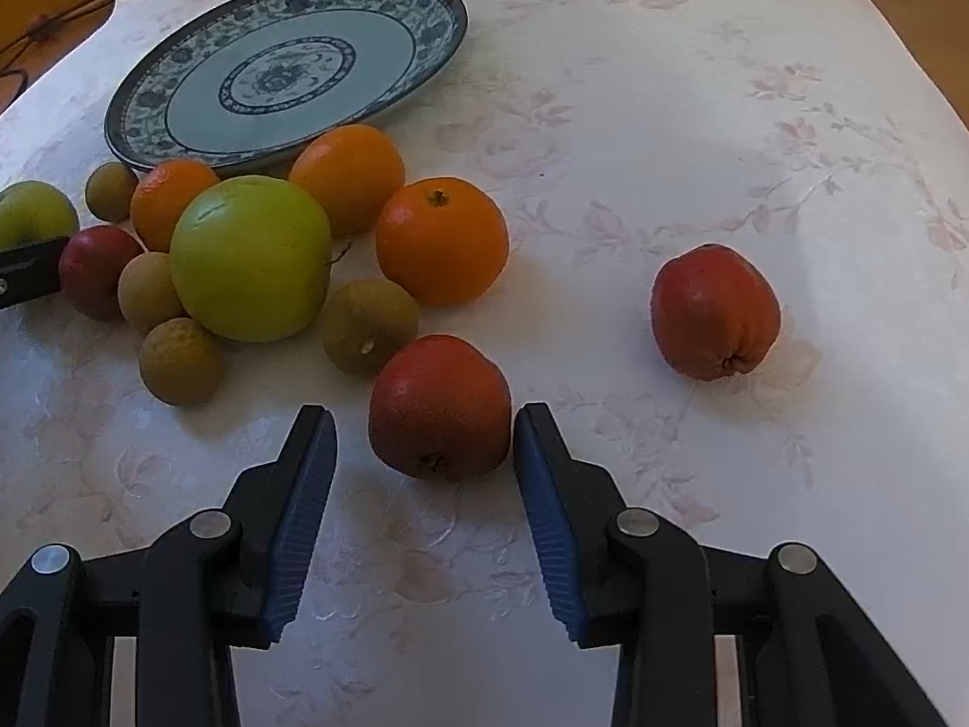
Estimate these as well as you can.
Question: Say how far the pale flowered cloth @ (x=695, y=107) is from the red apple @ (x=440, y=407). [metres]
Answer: Roughly 0.163 metres.

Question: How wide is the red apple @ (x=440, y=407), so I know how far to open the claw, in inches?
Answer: Roughly 1.2 inches.

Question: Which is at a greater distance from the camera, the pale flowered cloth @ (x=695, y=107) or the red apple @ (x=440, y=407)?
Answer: The pale flowered cloth.

